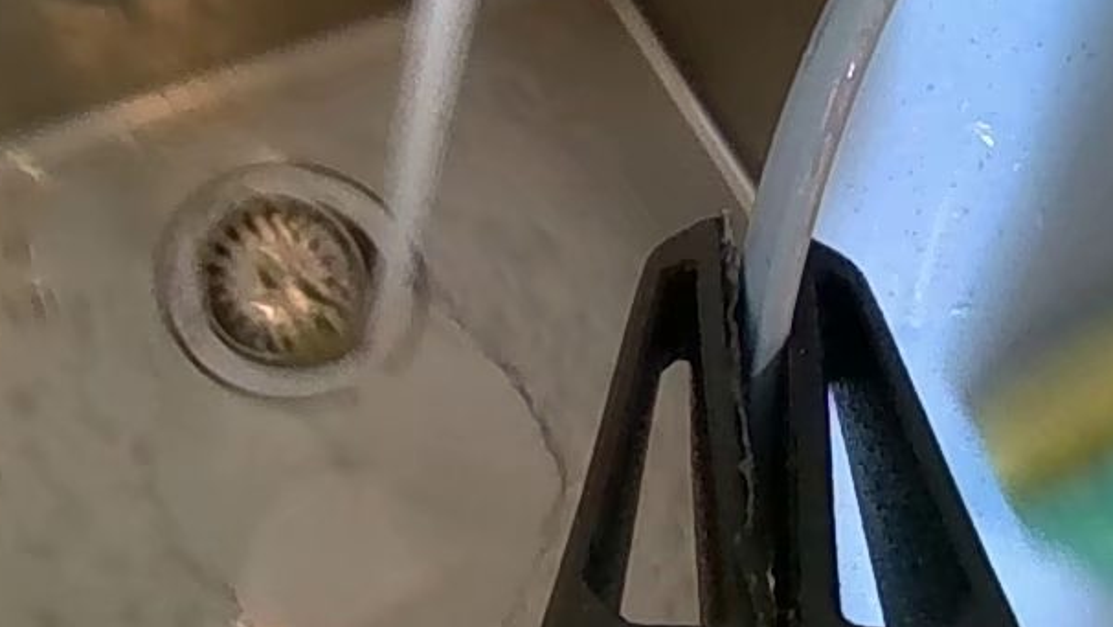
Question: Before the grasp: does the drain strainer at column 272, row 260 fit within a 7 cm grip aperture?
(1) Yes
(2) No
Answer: (2)

